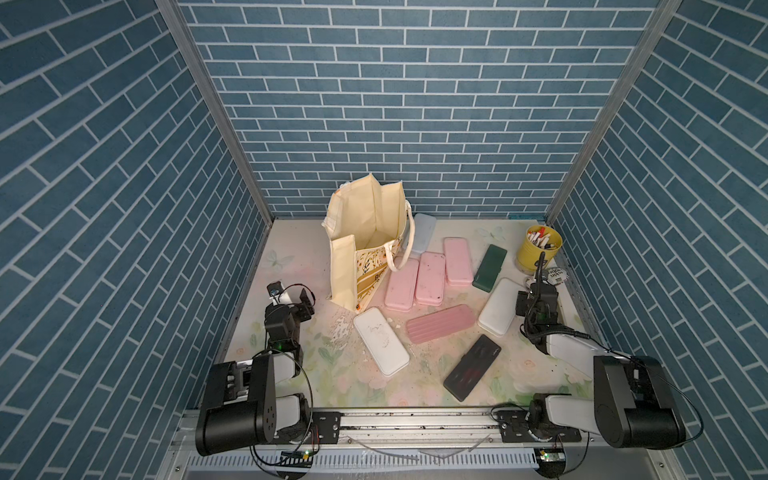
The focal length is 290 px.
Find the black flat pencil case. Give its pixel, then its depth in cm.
(473, 364), 84.0 cm
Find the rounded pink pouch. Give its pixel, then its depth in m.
(431, 325), 0.925 m
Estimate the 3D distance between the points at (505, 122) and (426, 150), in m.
0.27
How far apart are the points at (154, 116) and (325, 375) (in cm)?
77.7
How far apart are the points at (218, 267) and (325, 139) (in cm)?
53.6
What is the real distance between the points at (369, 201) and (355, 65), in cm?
40.2
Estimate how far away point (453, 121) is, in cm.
94.7
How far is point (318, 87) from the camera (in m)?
0.87
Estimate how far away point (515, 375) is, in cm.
84.5
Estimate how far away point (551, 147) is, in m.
1.02
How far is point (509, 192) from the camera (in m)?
1.18
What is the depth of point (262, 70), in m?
0.83
